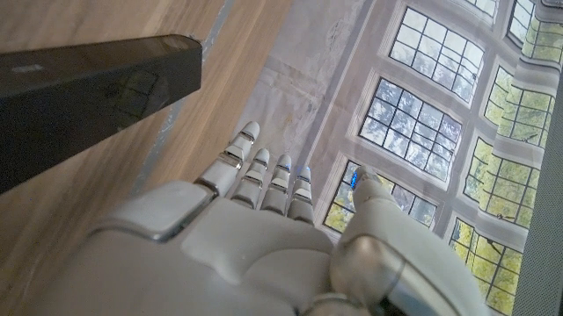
> Estimate the camera's range to point (316, 135). In centimeters, please. No need to be exact.
50
> Estimate the camera's range to point (179, 128). In centimeters, please. No need to be exact.
25
> Estimate the camera's range to point (456, 111). In centimeters, please. No need to be exact.
55
> Estimate the camera's range to point (172, 127). In centimeters, please. No need to be exact.
24
> Estimate the camera's range to point (111, 187). In centimeters, please. No need to be exact.
18
> Estimate the camera's range to point (380, 13). In centimeters, please. No need to be exact.
56
